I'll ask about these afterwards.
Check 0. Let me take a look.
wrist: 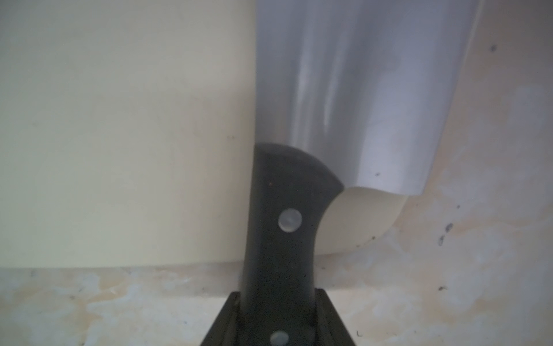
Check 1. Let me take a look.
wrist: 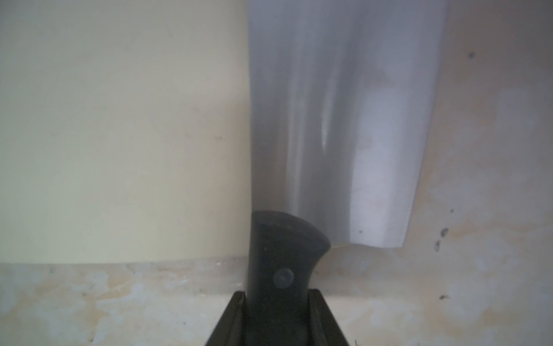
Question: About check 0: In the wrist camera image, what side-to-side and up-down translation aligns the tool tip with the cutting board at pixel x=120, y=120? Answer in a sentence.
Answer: In the wrist camera view, aligning the jaws with the cutting board at pixel x=120, y=120 takes a move of 52 mm to the left and 75 mm up.

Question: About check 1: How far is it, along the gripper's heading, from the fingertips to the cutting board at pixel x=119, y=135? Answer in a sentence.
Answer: Along the gripper's pointing direction, the cutting board at pixel x=119, y=135 lies ahead of the fingertips by 11 mm.

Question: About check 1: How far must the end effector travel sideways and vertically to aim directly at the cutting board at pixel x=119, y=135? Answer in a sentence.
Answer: In the wrist camera view, aligning the jaws with the cutting board at pixel x=119, y=135 takes a move of 60 mm to the left and 68 mm up.

